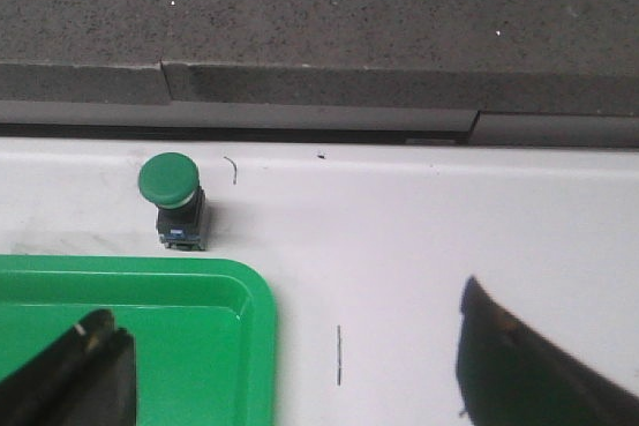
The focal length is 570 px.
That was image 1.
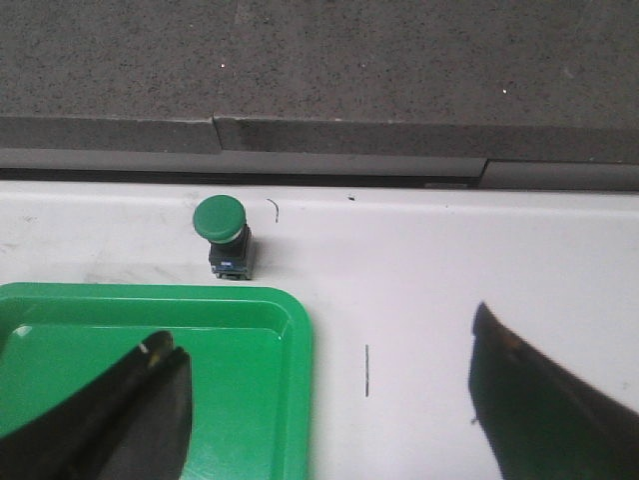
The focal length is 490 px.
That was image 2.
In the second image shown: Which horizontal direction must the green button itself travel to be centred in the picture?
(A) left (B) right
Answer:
B
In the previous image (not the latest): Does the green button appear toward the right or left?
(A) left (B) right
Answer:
A
